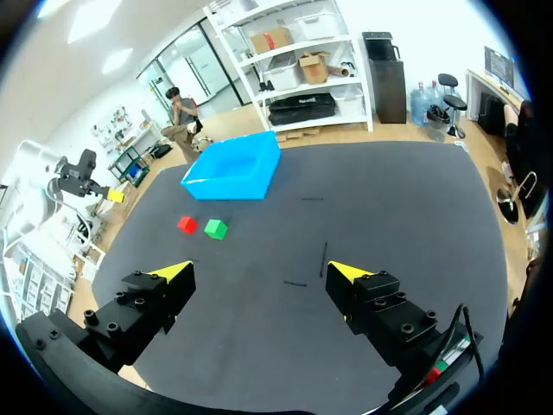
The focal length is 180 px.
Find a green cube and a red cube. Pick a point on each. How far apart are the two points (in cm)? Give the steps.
Green cube: pixel (216, 228), depth ~ 35.1 cm
Red cube: pixel (187, 224), depth ~ 39.8 cm
Gap across the image ~ 8.6 cm
Depth gap = 39.8 - 35.1 = 4.7 cm
Straight-line distance = sqrt(gap across the image**2 + depth gap**2) = sqrt(8.6**2 + 4.7**2) = 9.8 cm
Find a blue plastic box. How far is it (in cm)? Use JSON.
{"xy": [235, 169], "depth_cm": 51.4}
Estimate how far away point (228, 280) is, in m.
0.30
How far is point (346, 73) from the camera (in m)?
1.22
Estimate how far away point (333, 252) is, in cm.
26.1
